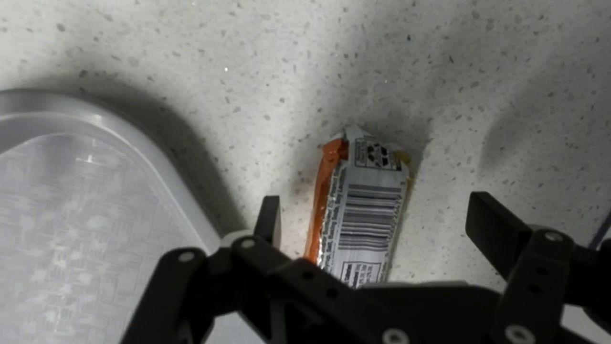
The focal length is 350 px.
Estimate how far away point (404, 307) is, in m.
0.086
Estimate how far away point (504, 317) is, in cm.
7.3
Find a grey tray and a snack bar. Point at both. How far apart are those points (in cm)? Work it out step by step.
Grey tray: pixel (95, 215), depth ≈ 16.8 cm
Snack bar: pixel (362, 215), depth ≈ 15.6 cm
Offset in the image plane ≈ 12.7 cm
Depth offset = 16.8 − 15.6 = 1.2 cm
Straight-line distance = √(offset in the image plane² + depth offset²) = √(12.7² + 1.2²) = 12.8 cm
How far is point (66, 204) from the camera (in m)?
0.165
